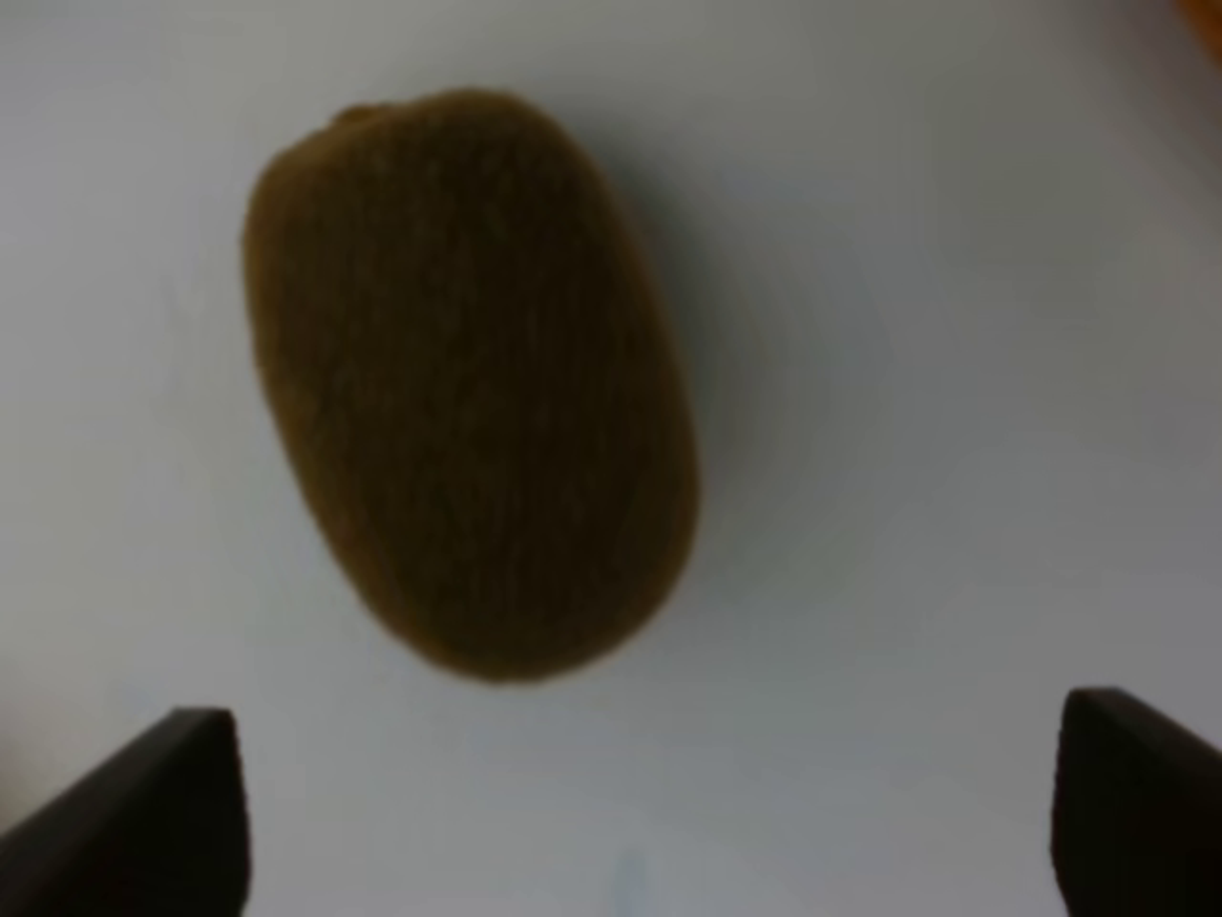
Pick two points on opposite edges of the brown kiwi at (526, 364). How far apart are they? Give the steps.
Actual size ~ 4.9 cm
Opposite edges: (289, 452), (660, 315)
Size in pixels = sqrt((660 - 289)**2 + (452 - 315)**2) = 395 px
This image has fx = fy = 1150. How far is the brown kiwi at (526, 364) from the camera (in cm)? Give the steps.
Distance from the camera = focal length * actual size / size in pixels = 1150 * 4.9 / 395 = 14.3 cm
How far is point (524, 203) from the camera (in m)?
0.138
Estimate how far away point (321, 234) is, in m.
0.136
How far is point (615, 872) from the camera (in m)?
0.200
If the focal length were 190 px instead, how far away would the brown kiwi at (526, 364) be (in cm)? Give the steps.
Distance from the camera = focal length * actual size / size in pixels = 190 * 4.9 / 395 = 2.4 cm
